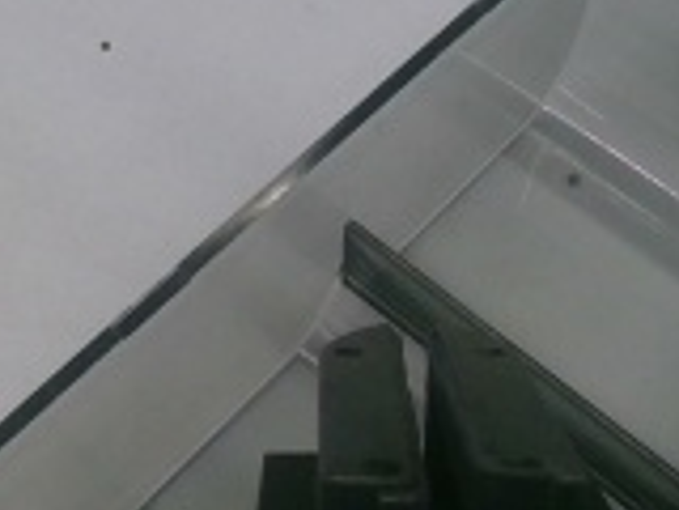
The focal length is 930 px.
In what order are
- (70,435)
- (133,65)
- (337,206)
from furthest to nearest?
1. (133,65)
2. (337,206)
3. (70,435)

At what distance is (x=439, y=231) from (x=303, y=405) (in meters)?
0.04

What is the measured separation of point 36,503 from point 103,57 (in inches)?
3.85

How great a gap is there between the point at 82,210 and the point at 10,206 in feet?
0.04

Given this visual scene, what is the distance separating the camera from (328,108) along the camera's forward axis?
17.1 centimetres

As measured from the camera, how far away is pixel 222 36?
179mm

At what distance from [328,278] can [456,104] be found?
31 mm

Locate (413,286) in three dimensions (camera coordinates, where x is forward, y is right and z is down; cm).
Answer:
(13.2, 1.0, 0.5)

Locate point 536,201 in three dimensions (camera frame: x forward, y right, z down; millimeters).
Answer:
(160, 33, -9)

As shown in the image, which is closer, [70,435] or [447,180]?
[70,435]

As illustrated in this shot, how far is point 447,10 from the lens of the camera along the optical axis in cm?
18.4

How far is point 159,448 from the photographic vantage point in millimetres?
124

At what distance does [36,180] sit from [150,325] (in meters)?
0.07

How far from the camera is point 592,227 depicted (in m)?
0.16

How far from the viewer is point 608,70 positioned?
16.5cm

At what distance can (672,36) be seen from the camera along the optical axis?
15.2 centimetres

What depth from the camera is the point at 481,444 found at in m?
0.08

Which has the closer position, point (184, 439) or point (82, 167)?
point (184, 439)

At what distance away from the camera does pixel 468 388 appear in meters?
0.08

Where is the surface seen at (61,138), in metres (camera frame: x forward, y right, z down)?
(0.166, -0.050, -0.021)

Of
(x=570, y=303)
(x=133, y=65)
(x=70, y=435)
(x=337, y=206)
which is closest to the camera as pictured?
(x=70, y=435)

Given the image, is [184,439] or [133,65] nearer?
[184,439]

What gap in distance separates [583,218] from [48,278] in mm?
90
